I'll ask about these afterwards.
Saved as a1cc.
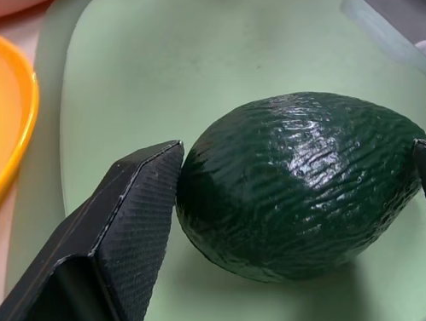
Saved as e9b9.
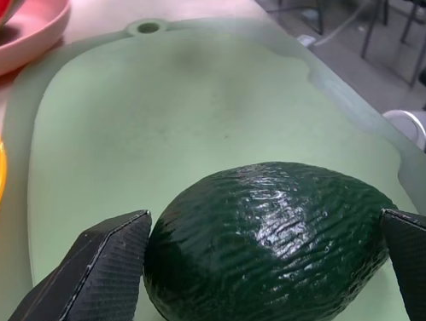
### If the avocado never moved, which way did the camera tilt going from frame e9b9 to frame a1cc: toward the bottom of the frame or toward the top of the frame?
toward the bottom of the frame

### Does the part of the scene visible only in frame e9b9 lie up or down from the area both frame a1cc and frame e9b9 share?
up

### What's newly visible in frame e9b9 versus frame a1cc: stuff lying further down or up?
up

